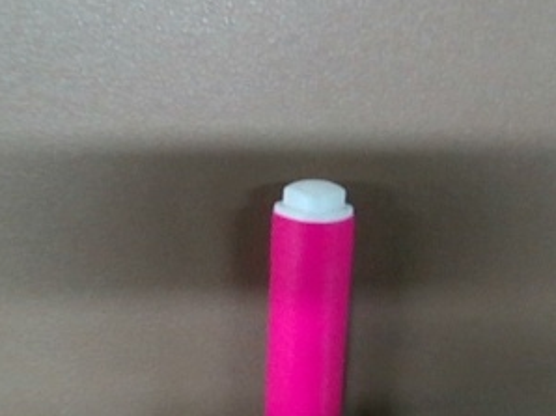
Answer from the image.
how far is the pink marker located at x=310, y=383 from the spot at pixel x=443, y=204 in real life Approximately 4.3 cm.
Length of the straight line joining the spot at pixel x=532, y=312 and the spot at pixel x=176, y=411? Approximately 7.5 cm.
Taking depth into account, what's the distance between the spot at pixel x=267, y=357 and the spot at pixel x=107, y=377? Approximately 3.2 cm.
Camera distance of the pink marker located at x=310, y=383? Approximately 12.8 cm.
